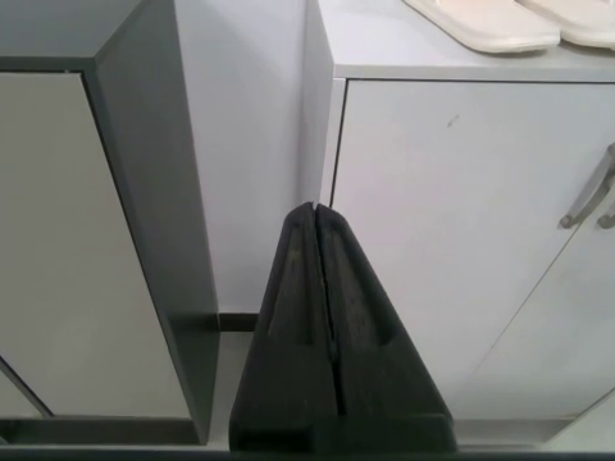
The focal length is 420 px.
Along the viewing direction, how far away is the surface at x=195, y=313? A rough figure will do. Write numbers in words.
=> Twenty-two inches
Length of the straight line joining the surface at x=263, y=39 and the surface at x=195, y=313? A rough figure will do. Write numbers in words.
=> Fourteen inches
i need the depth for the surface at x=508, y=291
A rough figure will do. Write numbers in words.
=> Sixteen inches
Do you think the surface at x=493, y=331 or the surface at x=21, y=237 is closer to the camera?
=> The surface at x=21, y=237
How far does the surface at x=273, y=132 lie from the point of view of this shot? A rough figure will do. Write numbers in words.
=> Twenty-one inches
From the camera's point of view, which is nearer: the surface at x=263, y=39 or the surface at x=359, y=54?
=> The surface at x=359, y=54
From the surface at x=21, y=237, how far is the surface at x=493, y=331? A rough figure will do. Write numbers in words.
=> Eighteen inches
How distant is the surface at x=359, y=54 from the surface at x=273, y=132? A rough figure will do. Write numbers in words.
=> Eleven inches
